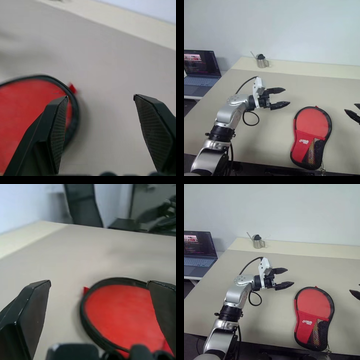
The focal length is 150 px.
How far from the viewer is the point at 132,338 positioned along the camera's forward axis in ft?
0.758

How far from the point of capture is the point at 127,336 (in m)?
0.234

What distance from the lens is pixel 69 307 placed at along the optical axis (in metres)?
0.308

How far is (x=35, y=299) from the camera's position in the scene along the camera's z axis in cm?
7.3

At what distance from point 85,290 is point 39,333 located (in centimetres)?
25.6

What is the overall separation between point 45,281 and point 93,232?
0.702 meters

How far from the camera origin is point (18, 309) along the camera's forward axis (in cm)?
6.3

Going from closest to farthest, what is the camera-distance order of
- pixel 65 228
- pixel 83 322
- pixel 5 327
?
pixel 5 327
pixel 83 322
pixel 65 228

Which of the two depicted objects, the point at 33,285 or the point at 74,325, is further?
the point at 74,325

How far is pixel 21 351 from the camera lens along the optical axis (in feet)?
0.206

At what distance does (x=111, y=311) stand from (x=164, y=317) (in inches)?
8.11

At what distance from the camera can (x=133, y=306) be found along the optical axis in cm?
29.4

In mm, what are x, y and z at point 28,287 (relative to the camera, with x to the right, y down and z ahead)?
(-31, 8, 77)

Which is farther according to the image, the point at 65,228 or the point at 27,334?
the point at 65,228

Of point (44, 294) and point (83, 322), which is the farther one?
point (83, 322)

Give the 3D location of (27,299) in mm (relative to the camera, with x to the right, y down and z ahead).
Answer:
(-28, 13, 68)

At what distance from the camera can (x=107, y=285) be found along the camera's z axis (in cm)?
34.8

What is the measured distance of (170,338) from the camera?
0.075m

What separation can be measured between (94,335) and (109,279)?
159mm

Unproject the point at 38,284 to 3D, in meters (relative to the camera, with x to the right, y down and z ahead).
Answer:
(-0.029, 0.007, 0.086)

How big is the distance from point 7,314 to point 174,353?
0.079 meters

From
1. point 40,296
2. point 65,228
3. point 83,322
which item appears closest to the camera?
point 40,296

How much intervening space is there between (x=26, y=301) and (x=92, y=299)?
0.247 meters
